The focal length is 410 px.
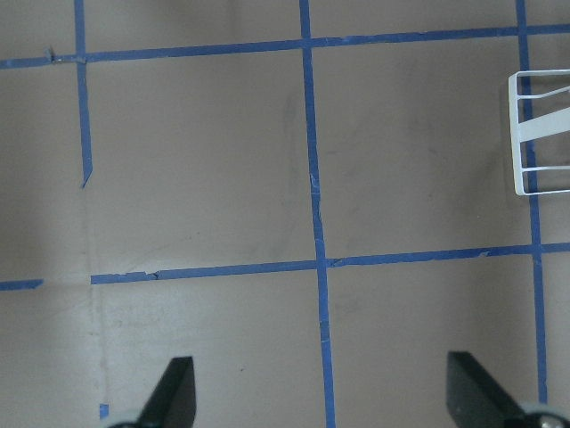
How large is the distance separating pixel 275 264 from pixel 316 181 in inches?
3.97

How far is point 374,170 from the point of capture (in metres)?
0.45

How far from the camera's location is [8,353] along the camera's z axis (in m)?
0.45

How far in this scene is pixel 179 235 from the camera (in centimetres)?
45.1

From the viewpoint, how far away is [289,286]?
0.45 metres

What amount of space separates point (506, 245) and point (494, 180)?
73 mm

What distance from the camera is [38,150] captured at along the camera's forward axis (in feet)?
1.47

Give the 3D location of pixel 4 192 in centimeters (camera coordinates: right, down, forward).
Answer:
(-30.6, -2.4, 44.8)

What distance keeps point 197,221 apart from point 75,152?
0.15 meters

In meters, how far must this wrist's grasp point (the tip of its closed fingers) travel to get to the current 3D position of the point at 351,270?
0.30

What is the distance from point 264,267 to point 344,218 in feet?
0.34

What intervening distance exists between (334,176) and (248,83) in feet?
0.45

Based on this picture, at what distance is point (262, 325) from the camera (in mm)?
453

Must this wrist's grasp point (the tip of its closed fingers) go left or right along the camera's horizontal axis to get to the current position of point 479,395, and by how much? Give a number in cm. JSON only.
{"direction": "right", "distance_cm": 4.4}

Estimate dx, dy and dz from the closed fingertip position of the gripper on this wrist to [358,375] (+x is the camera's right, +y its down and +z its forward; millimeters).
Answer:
(67, 120, 296)

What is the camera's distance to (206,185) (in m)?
0.45

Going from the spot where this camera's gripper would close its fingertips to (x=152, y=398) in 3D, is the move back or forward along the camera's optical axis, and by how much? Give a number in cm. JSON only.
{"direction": "back", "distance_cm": 4.3}

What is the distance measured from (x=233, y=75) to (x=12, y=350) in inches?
15.19

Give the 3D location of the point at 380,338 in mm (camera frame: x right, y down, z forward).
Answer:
(103, 136, 455)

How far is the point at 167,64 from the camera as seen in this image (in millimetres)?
447

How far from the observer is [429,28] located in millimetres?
448

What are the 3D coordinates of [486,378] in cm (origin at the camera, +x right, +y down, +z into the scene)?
(6.0, 4.9, 12.3)
